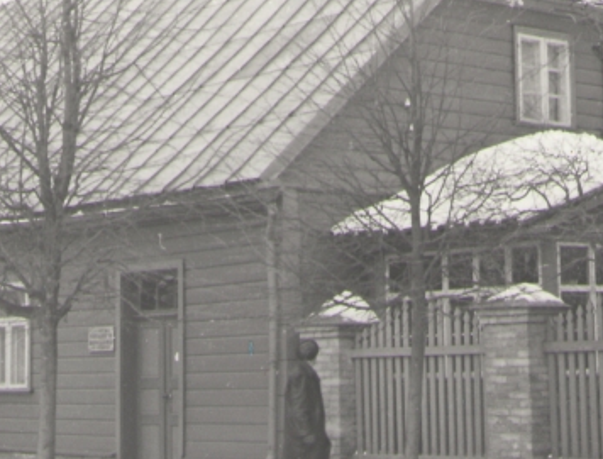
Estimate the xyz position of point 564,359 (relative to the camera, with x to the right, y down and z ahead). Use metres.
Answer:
(2.39, 1.18, 13.10)

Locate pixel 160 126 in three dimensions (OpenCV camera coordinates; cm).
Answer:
(-178, -130, 1814)

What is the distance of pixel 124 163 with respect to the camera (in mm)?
15877

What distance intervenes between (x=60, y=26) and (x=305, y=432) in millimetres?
5093

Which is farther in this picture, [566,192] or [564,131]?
[564,131]

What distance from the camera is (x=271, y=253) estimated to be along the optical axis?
1581 cm

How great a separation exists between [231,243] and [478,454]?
4421mm

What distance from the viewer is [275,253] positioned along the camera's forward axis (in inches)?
593

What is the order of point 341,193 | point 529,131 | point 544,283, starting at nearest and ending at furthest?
1. point 341,193
2. point 544,283
3. point 529,131

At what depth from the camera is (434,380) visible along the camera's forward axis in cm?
1426

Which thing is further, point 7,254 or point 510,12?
point 510,12

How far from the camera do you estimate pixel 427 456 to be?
14.3 metres

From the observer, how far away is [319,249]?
51.8ft

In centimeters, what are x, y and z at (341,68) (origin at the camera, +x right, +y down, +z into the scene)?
(45, -181, 1622)

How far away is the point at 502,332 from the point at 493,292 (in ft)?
1.98

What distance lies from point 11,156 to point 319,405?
8363 millimetres

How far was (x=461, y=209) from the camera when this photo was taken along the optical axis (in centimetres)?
1360

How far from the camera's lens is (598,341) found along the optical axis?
42.0 ft

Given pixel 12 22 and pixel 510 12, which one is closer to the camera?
pixel 12 22

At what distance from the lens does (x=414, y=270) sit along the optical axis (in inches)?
515

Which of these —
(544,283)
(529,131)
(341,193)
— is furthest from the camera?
(529,131)

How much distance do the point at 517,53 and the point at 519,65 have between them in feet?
0.52

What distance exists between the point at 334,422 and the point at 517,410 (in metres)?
2.42
